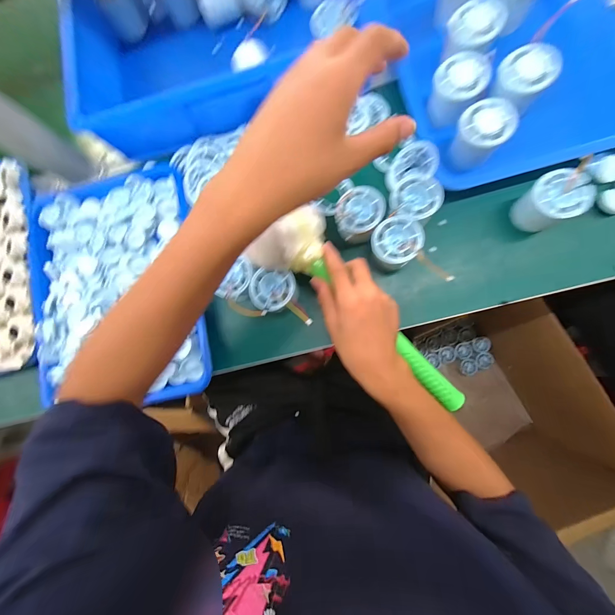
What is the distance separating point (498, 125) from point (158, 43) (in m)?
0.523

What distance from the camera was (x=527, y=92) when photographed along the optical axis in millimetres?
325

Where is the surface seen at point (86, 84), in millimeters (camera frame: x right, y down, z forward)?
(-302, -304, 384)

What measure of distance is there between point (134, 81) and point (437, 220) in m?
0.519

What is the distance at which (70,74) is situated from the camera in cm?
36.7

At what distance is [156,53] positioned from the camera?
45.1cm

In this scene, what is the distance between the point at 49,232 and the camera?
43.0cm

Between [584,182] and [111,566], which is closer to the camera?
[111,566]

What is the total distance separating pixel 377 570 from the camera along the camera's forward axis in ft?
0.761

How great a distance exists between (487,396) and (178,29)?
1.241 m

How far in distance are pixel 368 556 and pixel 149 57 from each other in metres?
0.718

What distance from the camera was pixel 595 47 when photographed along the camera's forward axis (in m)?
0.355

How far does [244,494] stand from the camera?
0.974 feet

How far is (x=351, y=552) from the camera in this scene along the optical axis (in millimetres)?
244

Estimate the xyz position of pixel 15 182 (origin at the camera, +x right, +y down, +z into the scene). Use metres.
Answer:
(-0.451, -0.193, 0.435)

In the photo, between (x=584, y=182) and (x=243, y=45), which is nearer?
(x=584, y=182)

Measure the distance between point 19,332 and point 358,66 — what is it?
0.543m

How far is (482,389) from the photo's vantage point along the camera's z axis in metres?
0.976

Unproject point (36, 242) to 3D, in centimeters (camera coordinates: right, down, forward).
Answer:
(-41.0, -9.9, 42.6)

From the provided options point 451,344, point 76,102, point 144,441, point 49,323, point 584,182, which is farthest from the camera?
point 451,344

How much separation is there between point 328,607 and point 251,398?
15.30 inches

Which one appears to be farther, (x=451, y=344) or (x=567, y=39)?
(x=451, y=344)

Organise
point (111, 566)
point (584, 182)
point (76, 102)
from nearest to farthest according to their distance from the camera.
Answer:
point (111, 566), point (584, 182), point (76, 102)
